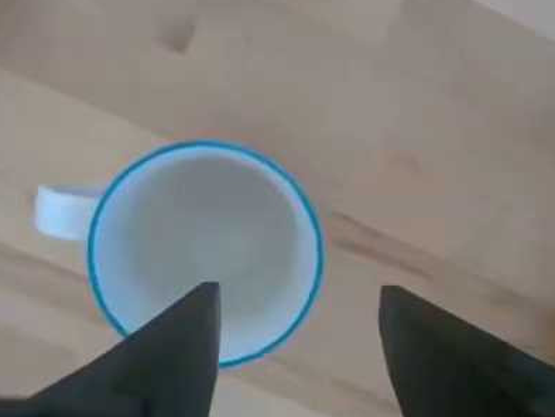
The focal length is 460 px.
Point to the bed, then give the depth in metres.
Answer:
I can't tell, because I don't see any bed.
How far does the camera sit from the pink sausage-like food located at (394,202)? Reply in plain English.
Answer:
I don't see a pink sausage-like food.
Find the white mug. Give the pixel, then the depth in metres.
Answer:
(205,269), 0.180 metres
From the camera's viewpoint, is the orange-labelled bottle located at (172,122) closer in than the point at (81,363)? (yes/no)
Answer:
I don't see an orange-labelled bottle.
